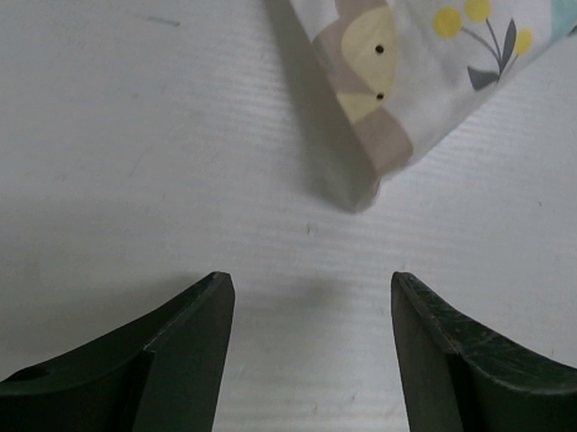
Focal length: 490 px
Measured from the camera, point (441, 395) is 8.2 cm away.
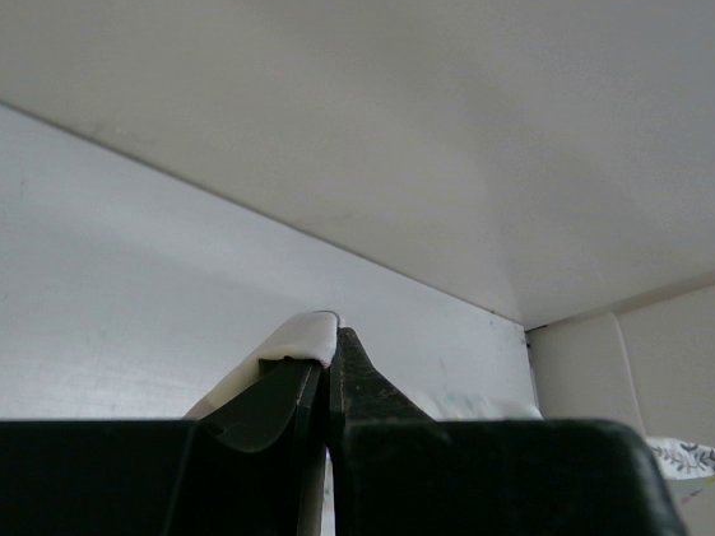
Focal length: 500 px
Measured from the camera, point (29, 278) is 36.8 cm away.
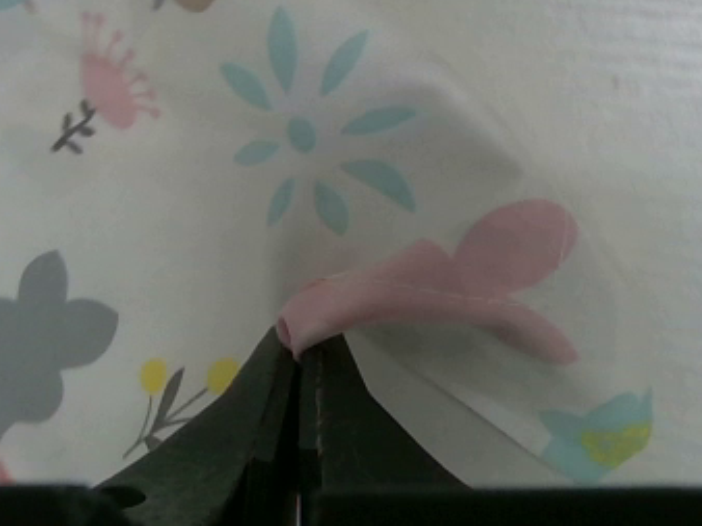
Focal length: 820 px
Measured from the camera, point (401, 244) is 14.6 cm away.
